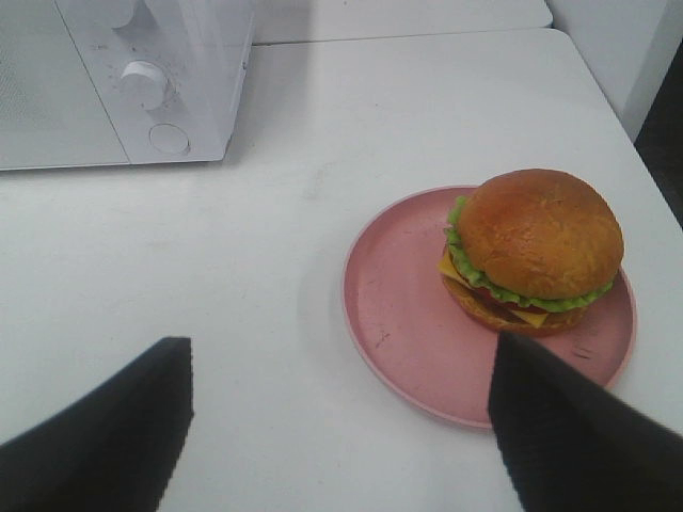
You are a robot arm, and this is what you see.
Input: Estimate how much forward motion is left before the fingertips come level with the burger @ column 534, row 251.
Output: Approx. 20.6cm.
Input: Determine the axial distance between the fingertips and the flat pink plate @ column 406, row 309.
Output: Approx. 26.7cm.
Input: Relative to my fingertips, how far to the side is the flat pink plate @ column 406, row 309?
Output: Right: 5.6cm.
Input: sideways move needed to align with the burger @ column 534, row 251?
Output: Right: 12.5cm.
